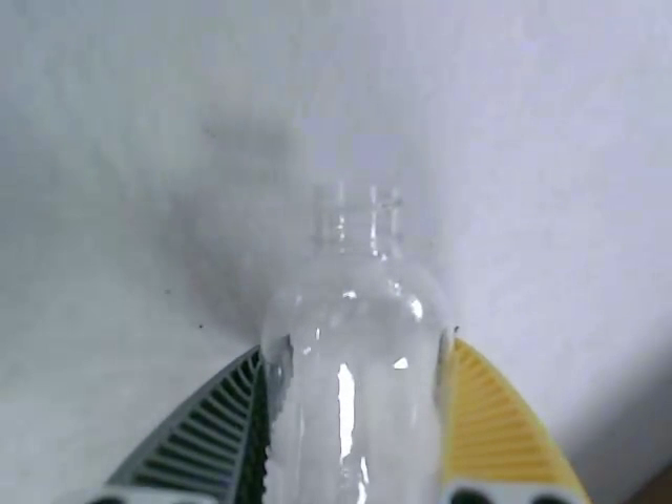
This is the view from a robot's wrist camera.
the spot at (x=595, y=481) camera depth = 15.8 centimeters
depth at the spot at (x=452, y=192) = 13.0 centimeters
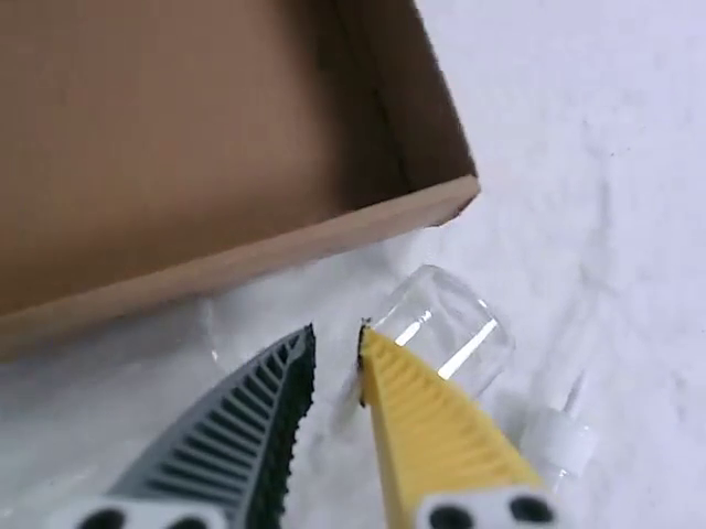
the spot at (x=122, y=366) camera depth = 17.1 centimeters
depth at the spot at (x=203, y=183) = 18.8 centimeters
